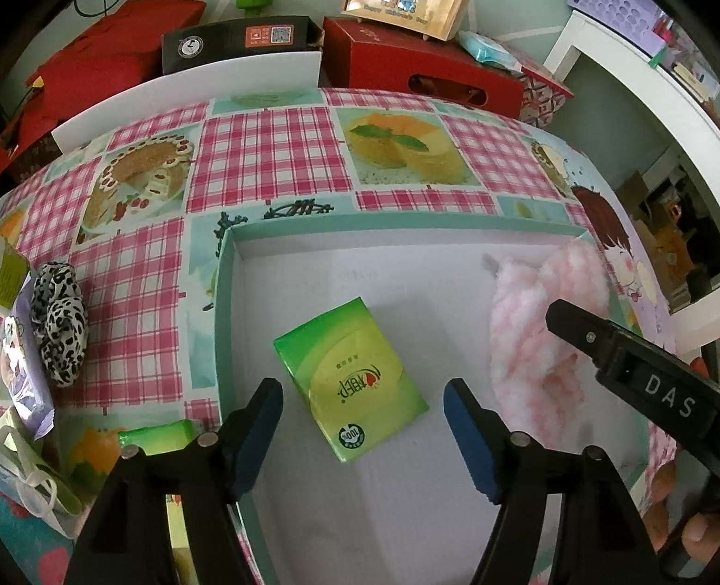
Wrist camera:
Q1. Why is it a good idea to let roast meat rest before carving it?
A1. Resting helps the meat keep its juices when it is cut.

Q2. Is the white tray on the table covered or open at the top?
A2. The tray is open at the top.

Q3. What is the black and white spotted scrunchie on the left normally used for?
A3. It is normally used for tying back hair.

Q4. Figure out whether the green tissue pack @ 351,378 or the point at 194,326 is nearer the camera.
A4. The green tissue pack @ 351,378

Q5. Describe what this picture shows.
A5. A black gripper is held over a white tray containing a small green packet and a fluffy pink item, on a table with a pink checked, food-patterned cloth and assorted items around it.

